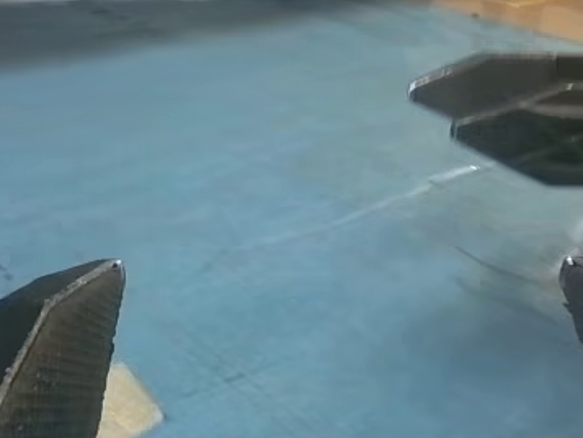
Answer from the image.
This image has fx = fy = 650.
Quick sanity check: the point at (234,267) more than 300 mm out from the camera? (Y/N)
N

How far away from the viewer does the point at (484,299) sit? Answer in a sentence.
In this image, the depth of the point at (484,299) is roughly 220 mm.

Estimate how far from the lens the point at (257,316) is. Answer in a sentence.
The scene depth at the point at (257,316) is 200 mm.

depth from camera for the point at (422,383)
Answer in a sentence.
The point at (422,383) appears at a camera distance of 181 mm.

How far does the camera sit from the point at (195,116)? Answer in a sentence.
In camera coordinates, the point at (195,116) has a depth of 345 mm.

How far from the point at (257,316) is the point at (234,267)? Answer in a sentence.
From the point at (234,267) to the point at (257,316) it is 28 mm.

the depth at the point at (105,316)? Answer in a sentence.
The estimated depth of the point at (105,316) from the camera is 90 mm.

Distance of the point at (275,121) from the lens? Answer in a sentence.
The distance between the lens and the point at (275,121) is 351 mm.

